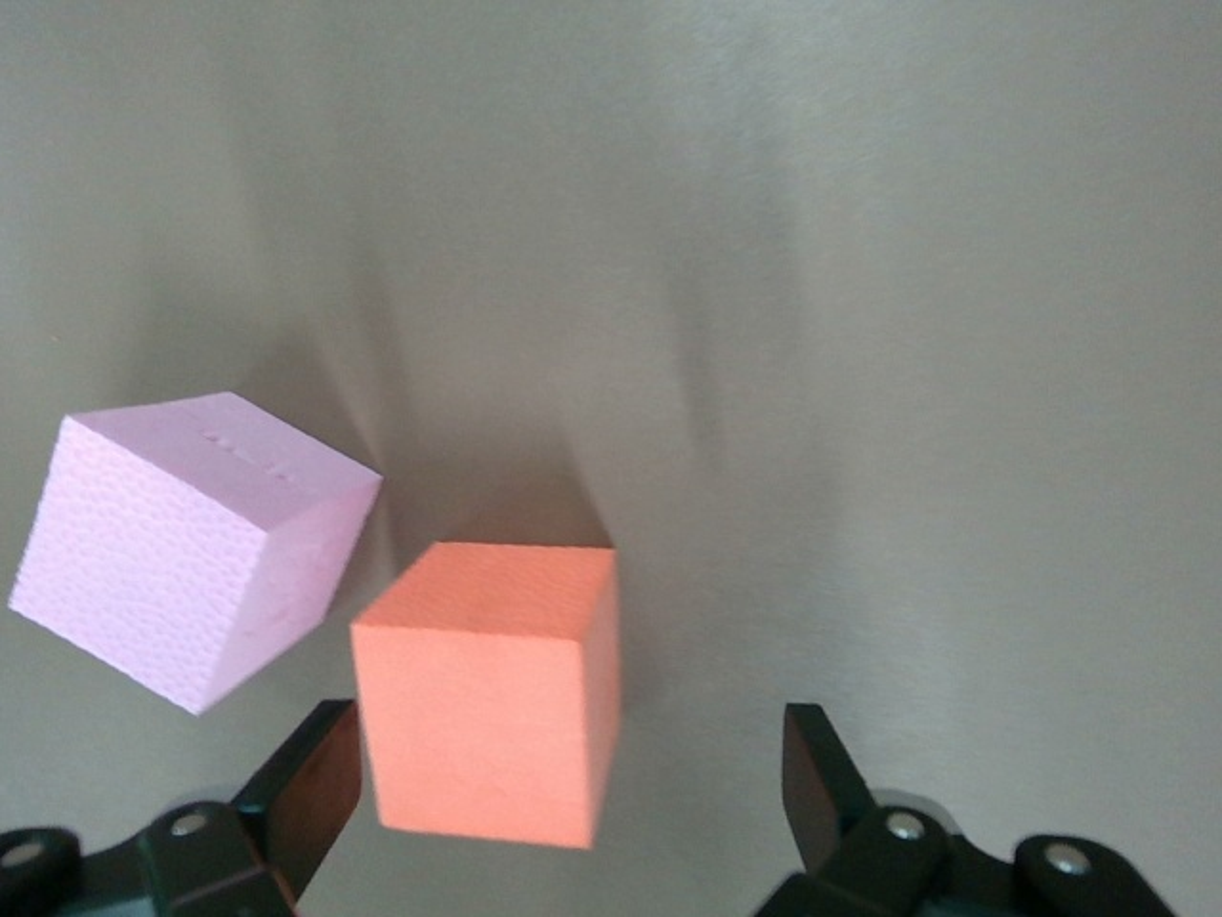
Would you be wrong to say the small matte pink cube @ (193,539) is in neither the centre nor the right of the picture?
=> No.
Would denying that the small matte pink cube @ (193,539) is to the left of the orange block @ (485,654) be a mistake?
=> Yes.
